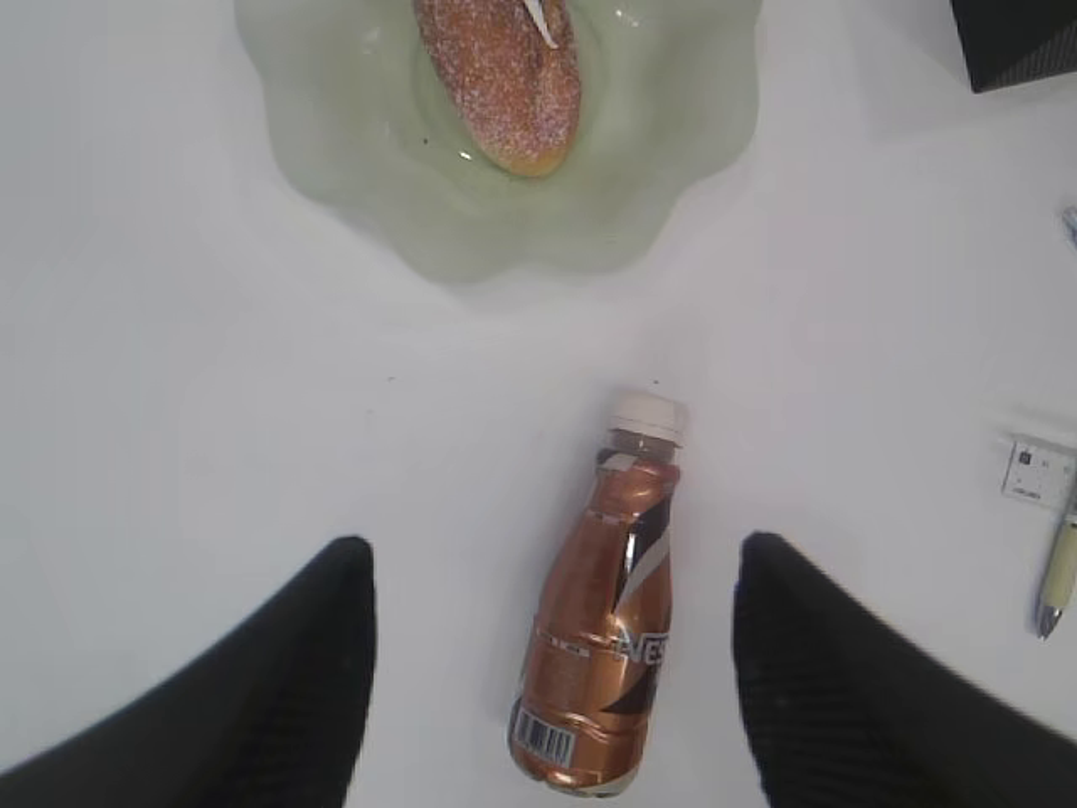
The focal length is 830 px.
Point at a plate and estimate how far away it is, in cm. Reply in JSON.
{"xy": [675, 135], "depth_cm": 36.7}
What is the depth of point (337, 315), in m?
0.394
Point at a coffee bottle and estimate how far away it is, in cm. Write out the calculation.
Position in the image: (610, 630)
Edges: (545, 579), (670, 607)
Apparent span = sqrt((670 - 545)^2 + (607 - 579)^2) = 128 px
True span ≈ 5.4 cm
Depth = focal length * true span / apparent span = 830 * 5.4 / 128 = 35.0 cm
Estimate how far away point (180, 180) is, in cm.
39.6
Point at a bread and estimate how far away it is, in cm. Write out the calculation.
Position in the image: (498, 76)
Edges: (445, 88), (581, 88)
Apparent span = 581 - 445 = 136 px
True span ≈ 5.8 cm
Depth = focal length * true span / apparent span = 830 * 5.8 / 136 = 35.4 cm
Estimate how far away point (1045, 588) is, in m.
0.386
